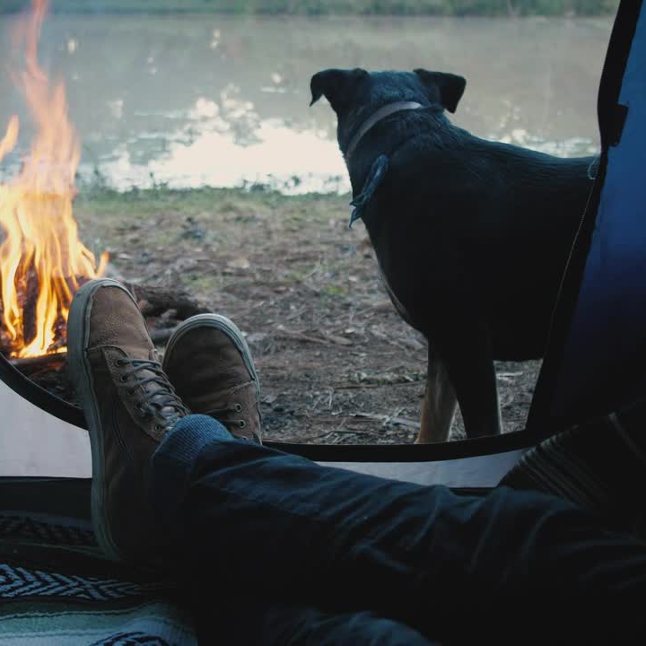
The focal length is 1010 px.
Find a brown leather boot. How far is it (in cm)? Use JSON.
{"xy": [120, 414], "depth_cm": 98.0}
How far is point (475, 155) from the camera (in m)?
1.153
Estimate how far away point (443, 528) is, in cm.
77.6
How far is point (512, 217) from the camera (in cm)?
112.3
